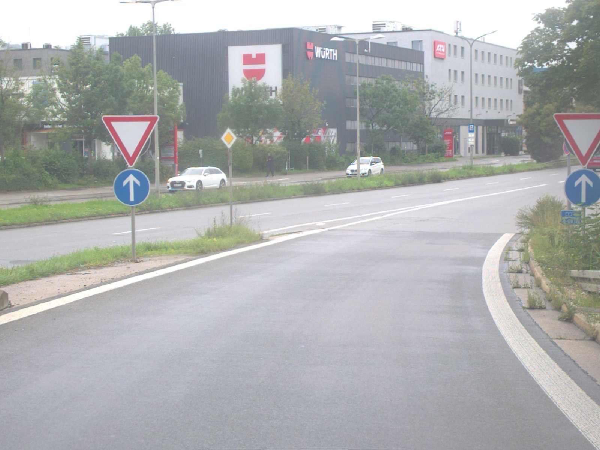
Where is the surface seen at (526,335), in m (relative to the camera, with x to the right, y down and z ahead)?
(2.50, 1.22, 14.23)

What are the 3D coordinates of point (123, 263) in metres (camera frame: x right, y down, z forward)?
(-3.51, 0.77, 25.61)

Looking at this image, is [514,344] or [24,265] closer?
[514,344]

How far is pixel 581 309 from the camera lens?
15897mm

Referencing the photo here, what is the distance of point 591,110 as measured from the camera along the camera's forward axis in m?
24.8

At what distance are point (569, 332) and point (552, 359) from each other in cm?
255

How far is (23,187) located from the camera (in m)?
70.0

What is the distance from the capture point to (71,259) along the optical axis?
84.1 feet

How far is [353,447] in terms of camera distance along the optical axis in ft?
26.1

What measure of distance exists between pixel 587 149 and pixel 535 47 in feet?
7.88

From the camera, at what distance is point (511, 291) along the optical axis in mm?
20018

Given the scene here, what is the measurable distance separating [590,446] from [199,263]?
56.3ft

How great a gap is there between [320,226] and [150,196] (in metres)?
14.9

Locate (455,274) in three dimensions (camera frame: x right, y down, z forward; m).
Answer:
(2.82, 0.89, 23.44)

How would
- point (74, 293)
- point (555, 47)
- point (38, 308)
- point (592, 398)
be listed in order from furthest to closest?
point (555, 47) → point (74, 293) → point (38, 308) → point (592, 398)

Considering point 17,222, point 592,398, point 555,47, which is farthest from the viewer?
point 17,222

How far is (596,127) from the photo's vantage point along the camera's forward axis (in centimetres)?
2478

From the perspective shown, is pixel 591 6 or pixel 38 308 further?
pixel 591 6

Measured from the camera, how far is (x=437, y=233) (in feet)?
121

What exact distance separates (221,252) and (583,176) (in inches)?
323

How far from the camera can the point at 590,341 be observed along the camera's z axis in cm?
1389

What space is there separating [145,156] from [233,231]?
7.51 m

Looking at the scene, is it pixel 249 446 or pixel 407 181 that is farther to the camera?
pixel 407 181
